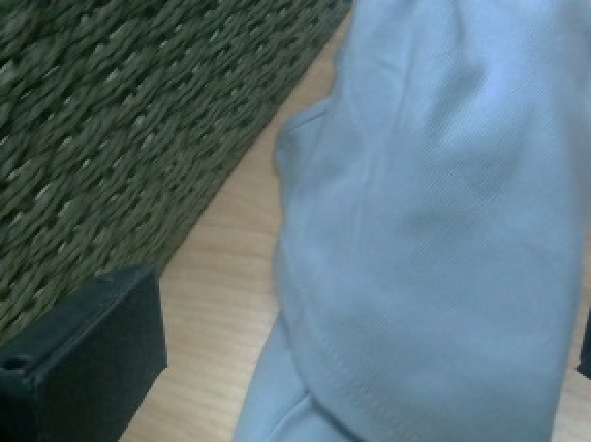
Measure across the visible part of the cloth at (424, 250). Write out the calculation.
Real span ≈ 10.4 cm
Edges: (282, 228), (578, 275)
Apparent span = √((578 - 282)² + (275 - 228)²) = 300 px
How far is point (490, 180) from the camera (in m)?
0.13
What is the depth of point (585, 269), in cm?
18.4
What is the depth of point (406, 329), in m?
0.13
